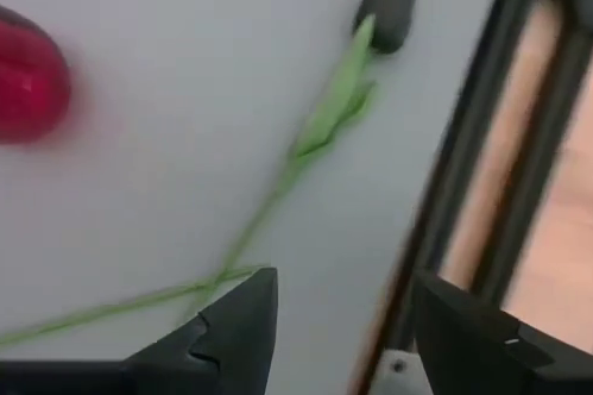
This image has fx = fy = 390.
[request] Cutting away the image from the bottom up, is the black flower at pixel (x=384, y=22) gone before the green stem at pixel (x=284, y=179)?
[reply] no
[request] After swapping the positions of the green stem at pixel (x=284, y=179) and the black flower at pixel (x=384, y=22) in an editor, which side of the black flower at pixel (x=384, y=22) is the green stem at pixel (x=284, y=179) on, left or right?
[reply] right
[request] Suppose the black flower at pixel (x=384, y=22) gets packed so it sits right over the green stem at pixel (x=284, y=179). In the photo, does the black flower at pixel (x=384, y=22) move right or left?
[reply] left
